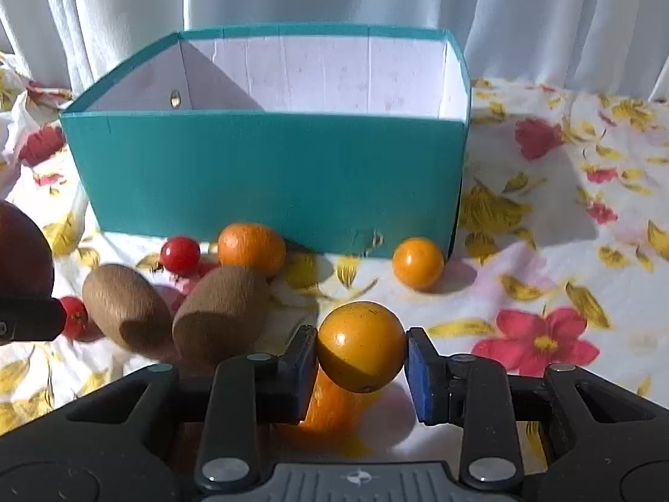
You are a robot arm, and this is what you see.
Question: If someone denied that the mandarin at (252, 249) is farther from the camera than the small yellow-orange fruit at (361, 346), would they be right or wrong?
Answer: wrong

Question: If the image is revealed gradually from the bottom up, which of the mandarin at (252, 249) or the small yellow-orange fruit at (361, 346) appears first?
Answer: the small yellow-orange fruit

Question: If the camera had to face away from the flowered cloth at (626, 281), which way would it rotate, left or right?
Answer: left

